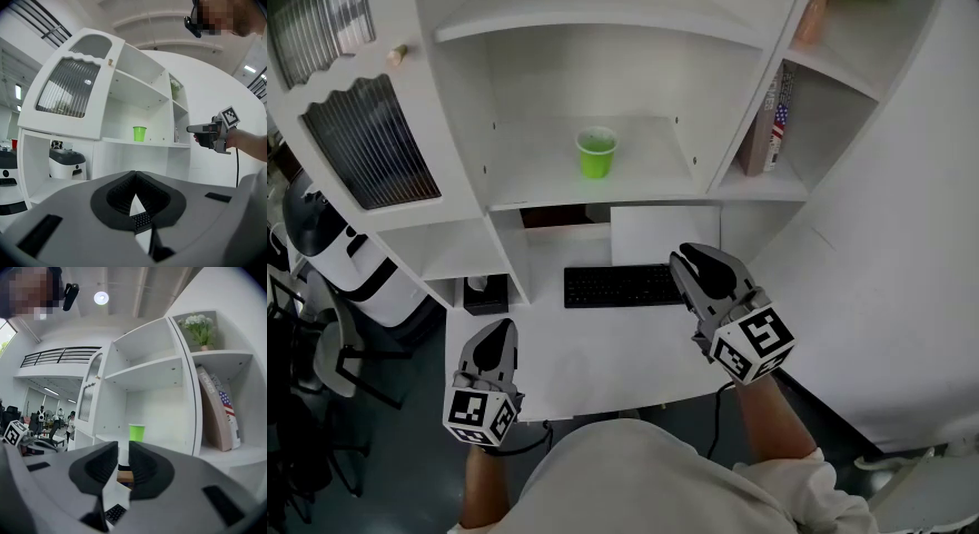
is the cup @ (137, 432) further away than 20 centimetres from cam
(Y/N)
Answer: Y
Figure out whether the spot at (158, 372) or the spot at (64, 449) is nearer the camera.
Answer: The spot at (158, 372)
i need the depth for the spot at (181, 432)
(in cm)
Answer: 37.5 centimetres
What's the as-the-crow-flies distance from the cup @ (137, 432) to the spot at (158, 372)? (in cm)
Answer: 26.7 centimetres
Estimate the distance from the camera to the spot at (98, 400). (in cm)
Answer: 39.4 centimetres
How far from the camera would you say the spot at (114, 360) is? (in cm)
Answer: 51.5 centimetres
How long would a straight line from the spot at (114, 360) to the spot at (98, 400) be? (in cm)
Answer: 31.4 centimetres
